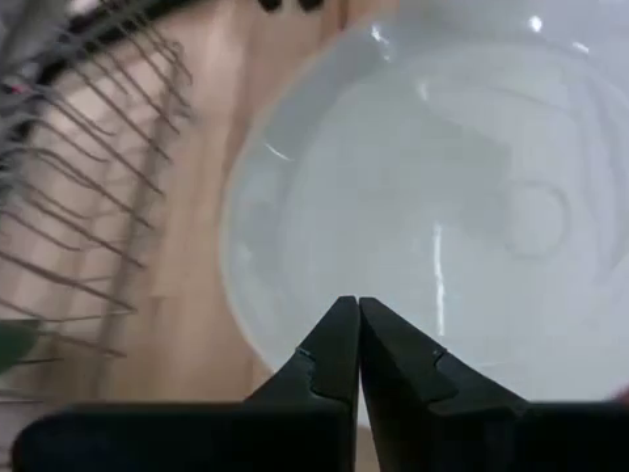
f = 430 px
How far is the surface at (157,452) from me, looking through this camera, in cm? 3.5 cm
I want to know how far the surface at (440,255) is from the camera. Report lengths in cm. 20.9 cm
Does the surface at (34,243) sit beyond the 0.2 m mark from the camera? yes
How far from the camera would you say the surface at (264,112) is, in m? 0.333 m
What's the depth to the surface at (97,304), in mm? 326 mm
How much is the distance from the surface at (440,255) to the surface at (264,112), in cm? 19.2 cm
